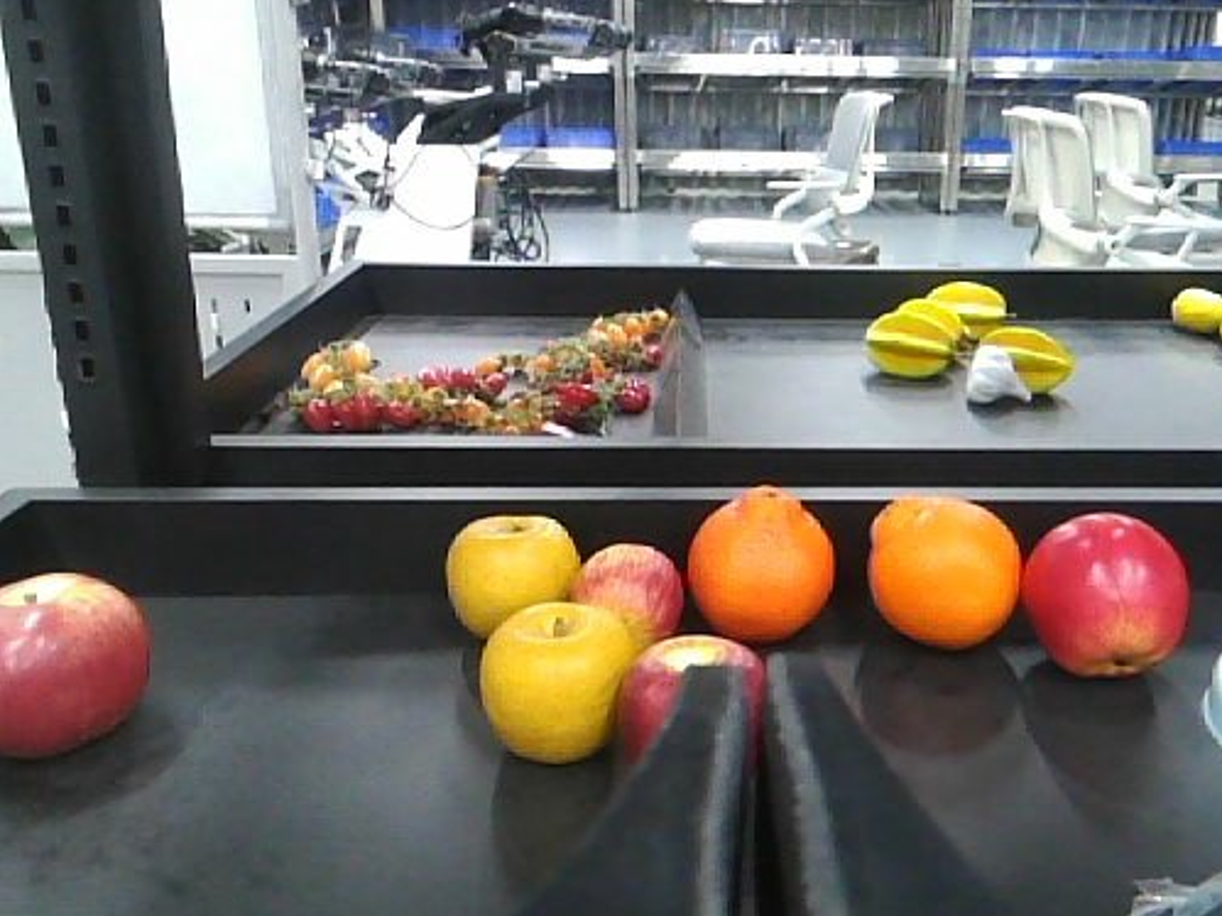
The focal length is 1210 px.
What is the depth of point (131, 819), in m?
0.571
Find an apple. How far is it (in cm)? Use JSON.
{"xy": [72, 630], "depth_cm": 60.1}
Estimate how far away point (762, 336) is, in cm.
149.0
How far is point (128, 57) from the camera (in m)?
0.762
